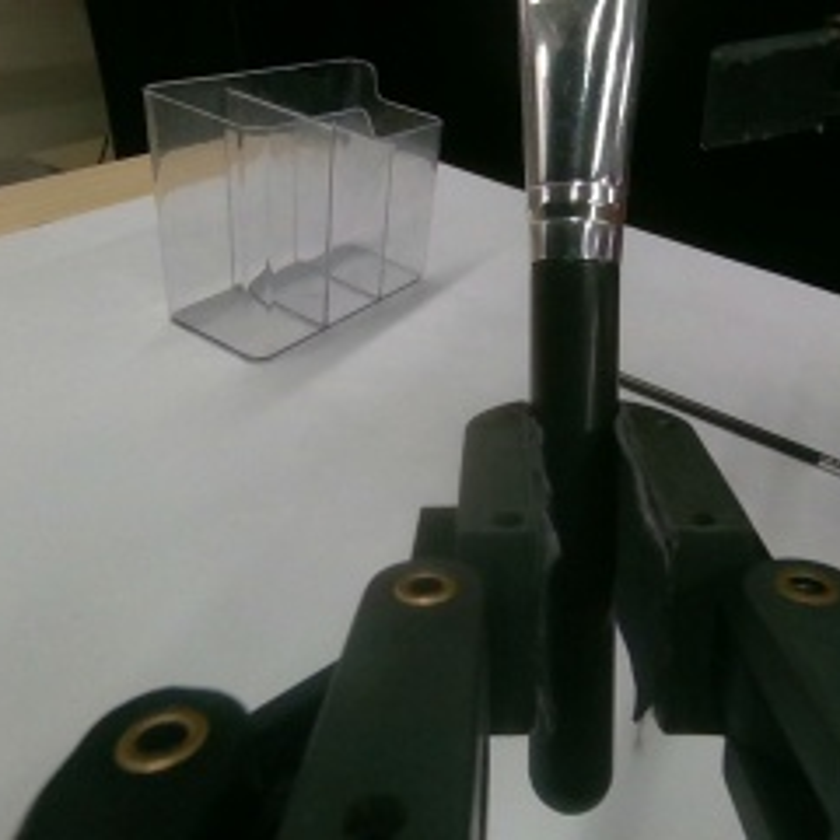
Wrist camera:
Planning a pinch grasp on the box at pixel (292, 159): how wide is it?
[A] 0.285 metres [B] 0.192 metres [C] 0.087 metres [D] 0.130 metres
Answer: D
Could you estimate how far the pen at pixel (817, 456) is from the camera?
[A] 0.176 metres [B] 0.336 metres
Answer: B
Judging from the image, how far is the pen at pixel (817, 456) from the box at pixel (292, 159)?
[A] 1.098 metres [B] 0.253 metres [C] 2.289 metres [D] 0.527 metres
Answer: B
